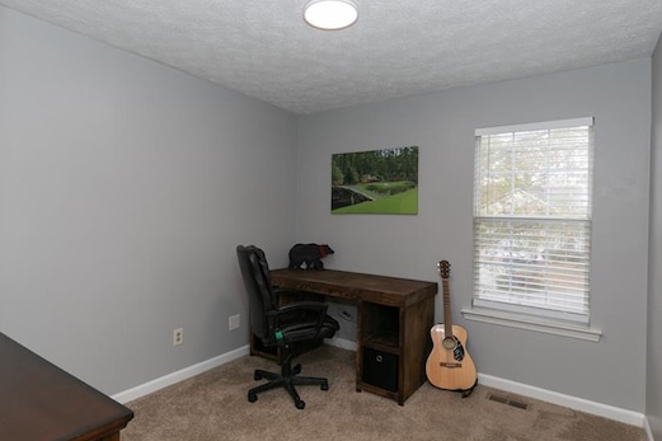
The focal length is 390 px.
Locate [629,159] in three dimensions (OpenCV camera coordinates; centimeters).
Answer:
(188, -39, 251)

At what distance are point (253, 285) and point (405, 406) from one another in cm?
130

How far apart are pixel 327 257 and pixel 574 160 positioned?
7.15 ft

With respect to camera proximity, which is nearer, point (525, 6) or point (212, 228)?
point (525, 6)

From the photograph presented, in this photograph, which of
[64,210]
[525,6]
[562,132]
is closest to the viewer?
[525,6]

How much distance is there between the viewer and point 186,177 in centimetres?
289

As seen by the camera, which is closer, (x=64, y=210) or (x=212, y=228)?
(x=64, y=210)

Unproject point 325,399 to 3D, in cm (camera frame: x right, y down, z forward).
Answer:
(-4, 122, 273)

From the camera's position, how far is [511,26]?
2.07 metres

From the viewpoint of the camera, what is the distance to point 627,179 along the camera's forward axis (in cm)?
252

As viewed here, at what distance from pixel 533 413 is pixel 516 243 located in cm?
112

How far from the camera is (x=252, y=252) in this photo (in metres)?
2.55

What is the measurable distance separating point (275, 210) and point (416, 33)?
2.11 m

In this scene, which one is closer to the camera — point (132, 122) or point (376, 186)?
point (132, 122)

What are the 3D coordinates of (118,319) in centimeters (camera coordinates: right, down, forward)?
(-138, 64, 252)

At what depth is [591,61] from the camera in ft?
8.28

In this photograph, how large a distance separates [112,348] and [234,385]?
882 millimetres

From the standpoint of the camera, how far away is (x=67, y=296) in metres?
2.27

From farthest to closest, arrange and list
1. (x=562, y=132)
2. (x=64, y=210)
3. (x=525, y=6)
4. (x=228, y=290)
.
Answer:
(x=228, y=290), (x=562, y=132), (x=64, y=210), (x=525, y=6)

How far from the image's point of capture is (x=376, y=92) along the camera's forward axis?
3226mm

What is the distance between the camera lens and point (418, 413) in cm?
258

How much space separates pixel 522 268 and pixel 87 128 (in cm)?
306

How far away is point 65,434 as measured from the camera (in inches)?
33.6
